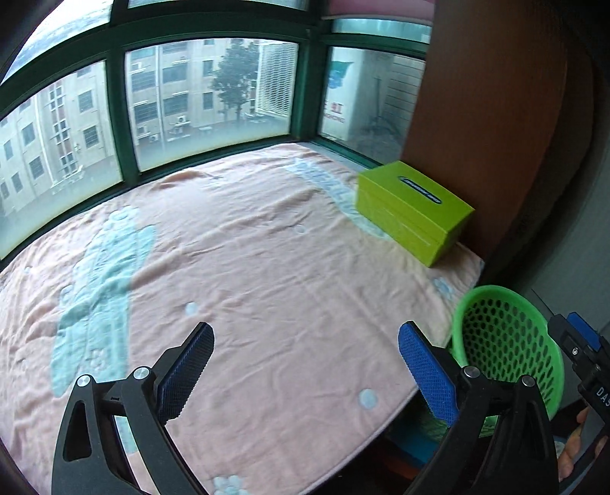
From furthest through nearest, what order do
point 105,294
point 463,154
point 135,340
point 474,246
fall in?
point 474,246 > point 463,154 > point 105,294 > point 135,340

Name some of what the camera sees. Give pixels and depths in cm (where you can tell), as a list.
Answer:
- lime-green tissue box (412, 209): 35.9 cm
- pink bedspread (248, 248): 37.9 cm
- brown wooden panel (484, 114)

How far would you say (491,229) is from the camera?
373 millimetres

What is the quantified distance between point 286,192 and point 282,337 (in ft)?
1.131

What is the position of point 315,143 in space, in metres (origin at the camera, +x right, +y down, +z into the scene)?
(0.041, -0.430, 0.799)

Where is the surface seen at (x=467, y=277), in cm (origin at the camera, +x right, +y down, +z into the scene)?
(30.9, 3.5, 36.7)

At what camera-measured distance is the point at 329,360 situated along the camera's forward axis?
0.842ft

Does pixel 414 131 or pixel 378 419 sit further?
pixel 414 131

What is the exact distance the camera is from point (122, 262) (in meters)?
0.325

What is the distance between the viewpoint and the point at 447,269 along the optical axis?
0.380 meters

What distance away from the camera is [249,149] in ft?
2.303

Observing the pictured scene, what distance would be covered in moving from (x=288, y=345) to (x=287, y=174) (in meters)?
0.457

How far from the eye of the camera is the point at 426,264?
0.381 meters

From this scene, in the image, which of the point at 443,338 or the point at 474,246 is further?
the point at 474,246

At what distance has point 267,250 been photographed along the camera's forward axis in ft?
1.241

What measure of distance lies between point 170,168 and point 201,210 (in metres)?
0.276

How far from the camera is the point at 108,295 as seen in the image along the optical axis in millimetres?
274

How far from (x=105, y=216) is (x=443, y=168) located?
2.579ft
